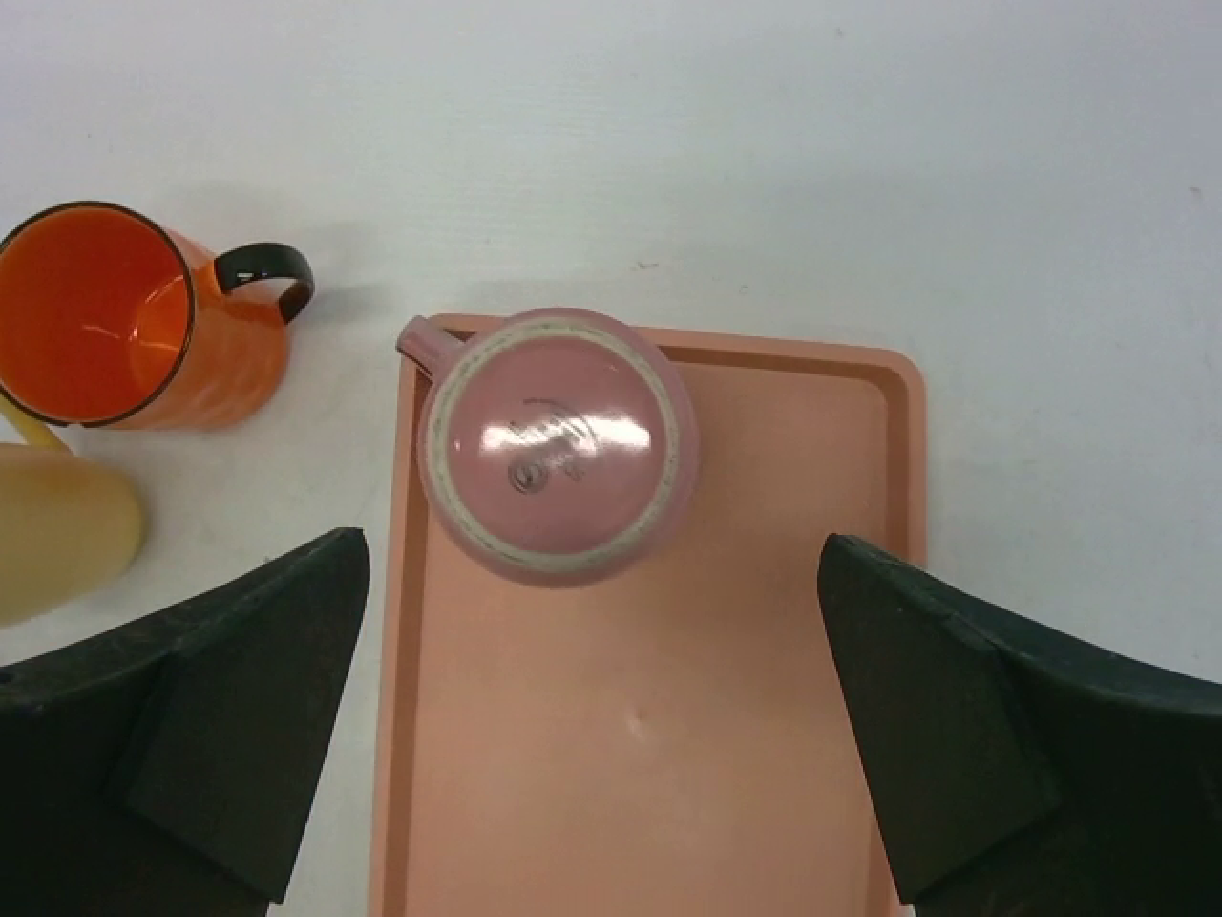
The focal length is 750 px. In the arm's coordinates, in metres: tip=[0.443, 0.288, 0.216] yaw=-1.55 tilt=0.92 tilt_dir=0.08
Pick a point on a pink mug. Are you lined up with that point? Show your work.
Pink mug: pixel (558, 440)
Where the gripper would land if lowered straight down: (615, 532)
Error right in the picture ≈ -0.017 m
Error up in the picture ≈ 0.027 m
Picture right, in the arm's axes = (cos(yaw), sin(yaw)) = (cos(-1.55), sin(-1.55)) = (0.021, -1.000)
Picture up, in the arm's axes = (-sin(yaw), cos(yaw)) = (1.000, 0.021)
Move = error right · picture right + error up · picture up = -0.017 · (0.021, -1.000) + 0.027 · (1.000, 0.021) = (0.027, 0.018) m
Target = tip + move = (0.443, 0.288) + (0.027, 0.018) = (0.470, 0.306) m
Length of the move = √(0.027² + 0.018²) = 0.032 m
Lined up (within 0.02 m)? 0.032 ≥ 0.02, so no
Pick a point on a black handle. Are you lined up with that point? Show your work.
Black handle: pixel (252, 262)
Where the gripper would land if lowered straight down: (615, 532)
Error right in the picture ≈ -0.147 m
Error up in the picture ≈ 0.102 m
Picture right, in the arm's axes = (cos(yaw), sin(yaw)) = (cos(-1.55), sin(-1.55)) = (0.021, -1.000)
Picture up, in the arm's axes = (-sin(yaw), cos(yaw)) = (1.000, 0.021)
Move = error right · picture right + error up · picture up = -0.147 · (0.021, -1.000) + 0.102 · (1.000, 0.021) = (0.099, 0.149) m
Target = tip + move = (0.443, 0.288) + (0.099, 0.149) = (0.542, 0.437) m
Length of the move = √(0.099² + 0.149²) = 0.179 m
Lined up (within 0.02 m)? 0.179 ≥ 0.02, so no
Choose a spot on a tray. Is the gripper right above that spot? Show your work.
Tray: pixel (625, 746)
Where the gripper would land if lowered straight down: (615, 532)
Error right in the picture ≈ -0.002 m
Error up in the picture ≈ -0.103 m
Picture right, in the arm's axes = (cos(yaw), sin(yaw)) = (cos(-1.55), sin(-1.55)) = (0.021, -1.000)
Picture up, in the arm's axes = (-sin(yaw), cos(yaw)) = (1.000, 0.021)
Move = error right · picture right + error up · picture up = -0.002 · (0.021, -1.000) + (-0.103) · (1.000, 0.021) = (-0.103, 0.000) m
Target = tip + move = (0.443, 0.288) + (-0.103, 0.000) = (0.340, 0.288) m
Length of the move = √((-0.103)² + 0.000²) = 0.103 m
Lined up (within 0.02 m)? 0.103 ≥ 0.02, so no
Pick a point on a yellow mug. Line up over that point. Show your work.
Yellow mug: pixel (69, 511)
Where the gripper would land if lowered straight down: (615, 532)
Error right in the picture ≈ -0.234 m
Error up in the picture ≈ 0.003 m
Picture right, in the arm's axes = (cos(yaw), sin(yaw)) = (cos(-1.55), sin(-1.55)) = (0.021, -1.000)
Picture up, in the arm's axes = (-sin(yaw), cos(yaw)) = (1.000, 0.021)
Move = error right · picture right + error up · picture up = -0.234 · (0.021, -1.000) + 0.003 · (1.000, 0.021) = (-0.002, 0.234) m
Target = tip + move = (0.443, 0.288) + (-0.002, 0.234) = (0.441, 0.522) m
Length of the move = √((-0.002)² + 0.234²) = 0.234 m
Lined up before moving (within 0.02 m)? 0.234 ≥ 0.02, so no
